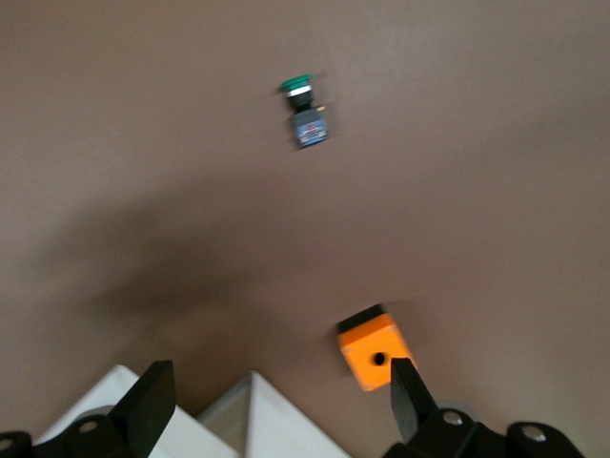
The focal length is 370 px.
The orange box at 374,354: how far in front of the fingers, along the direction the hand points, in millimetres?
311

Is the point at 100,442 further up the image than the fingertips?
no

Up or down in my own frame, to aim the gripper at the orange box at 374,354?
down

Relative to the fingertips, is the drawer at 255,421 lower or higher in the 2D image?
lower

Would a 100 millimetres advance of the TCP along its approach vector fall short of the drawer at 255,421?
yes

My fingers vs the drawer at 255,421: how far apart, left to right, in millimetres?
left: 50

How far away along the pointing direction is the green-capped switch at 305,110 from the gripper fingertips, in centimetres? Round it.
29

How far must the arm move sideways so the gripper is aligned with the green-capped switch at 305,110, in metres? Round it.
right: 0.01

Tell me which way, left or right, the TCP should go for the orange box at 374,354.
right

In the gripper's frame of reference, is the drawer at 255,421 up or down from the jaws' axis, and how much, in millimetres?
down: 206

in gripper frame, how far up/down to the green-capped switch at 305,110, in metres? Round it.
up: 0.17

